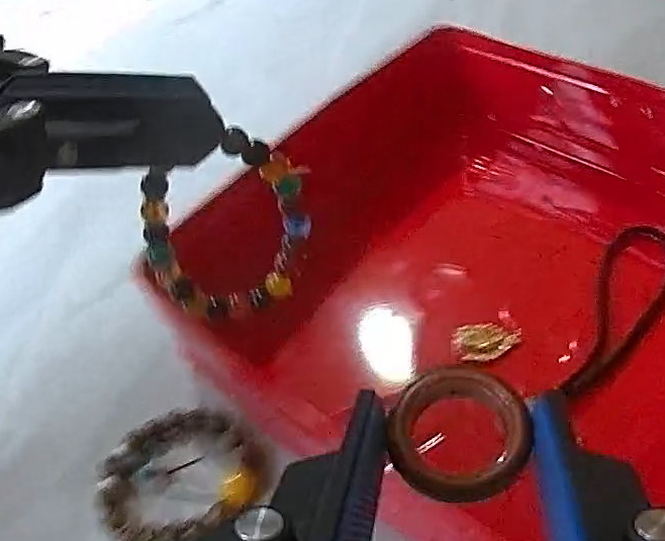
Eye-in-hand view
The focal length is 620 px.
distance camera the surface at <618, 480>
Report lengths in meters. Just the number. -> 0.086
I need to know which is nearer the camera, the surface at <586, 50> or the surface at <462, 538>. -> surface at <462, 538>
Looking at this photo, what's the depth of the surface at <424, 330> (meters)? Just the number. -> 0.287
